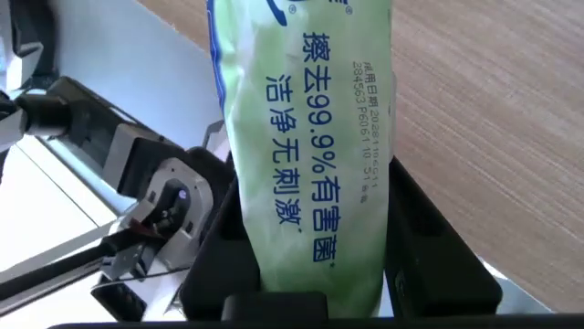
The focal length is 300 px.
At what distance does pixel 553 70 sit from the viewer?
0.22 m

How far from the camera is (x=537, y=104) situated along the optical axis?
228 millimetres

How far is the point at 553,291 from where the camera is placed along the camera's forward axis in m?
0.26

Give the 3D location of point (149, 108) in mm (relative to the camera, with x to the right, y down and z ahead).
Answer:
(-706, -275, 1482)

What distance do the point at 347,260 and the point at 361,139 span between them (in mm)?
33

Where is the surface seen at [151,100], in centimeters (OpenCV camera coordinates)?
(-68.6, -31.1, 145.9)

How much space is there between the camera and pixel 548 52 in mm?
218

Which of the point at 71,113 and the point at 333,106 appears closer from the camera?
the point at 333,106

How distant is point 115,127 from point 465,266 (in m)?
0.68

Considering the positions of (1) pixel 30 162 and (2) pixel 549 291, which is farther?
(1) pixel 30 162

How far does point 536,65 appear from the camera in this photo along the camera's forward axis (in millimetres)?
222

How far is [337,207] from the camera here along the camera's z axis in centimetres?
7.7

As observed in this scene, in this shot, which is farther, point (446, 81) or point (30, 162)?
point (30, 162)

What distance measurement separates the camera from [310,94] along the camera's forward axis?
0.07 m

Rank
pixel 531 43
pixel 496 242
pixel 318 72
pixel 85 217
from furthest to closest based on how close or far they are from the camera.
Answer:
1. pixel 85 217
2. pixel 496 242
3. pixel 531 43
4. pixel 318 72

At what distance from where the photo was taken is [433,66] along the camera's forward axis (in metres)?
0.25

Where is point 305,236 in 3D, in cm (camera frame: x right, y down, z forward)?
(0.4, 1.9, 7.7)

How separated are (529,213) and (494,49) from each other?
139mm

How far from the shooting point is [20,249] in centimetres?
163.1

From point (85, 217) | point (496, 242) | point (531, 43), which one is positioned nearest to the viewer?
point (531, 43)

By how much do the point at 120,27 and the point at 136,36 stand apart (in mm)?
106

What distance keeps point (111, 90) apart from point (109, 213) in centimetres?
83.4

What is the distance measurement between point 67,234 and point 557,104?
7.300 ft
